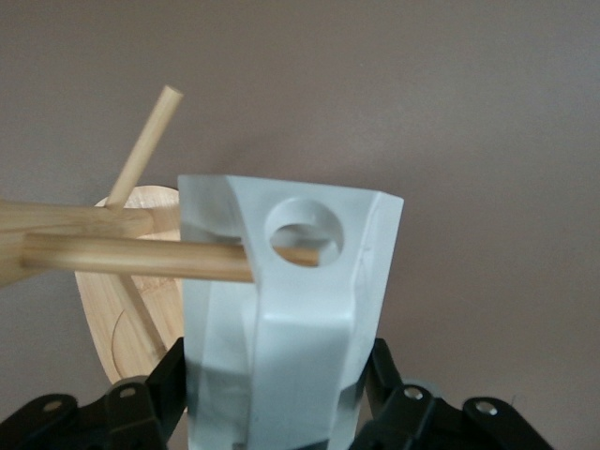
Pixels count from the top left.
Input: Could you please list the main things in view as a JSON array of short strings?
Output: ["wooden rack with pegs", "white object with a round hole", "black gripper fingers", "plain grey-brown surface"]
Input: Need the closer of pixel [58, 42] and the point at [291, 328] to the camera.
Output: The point at [291, 328]
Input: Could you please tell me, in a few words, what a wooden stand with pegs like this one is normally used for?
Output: Hanging things on its pegs
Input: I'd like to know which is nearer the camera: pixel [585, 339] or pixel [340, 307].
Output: Pixel [340, 307]
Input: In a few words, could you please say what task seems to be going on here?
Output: Hanging a white object on a wooden peg, or removing it
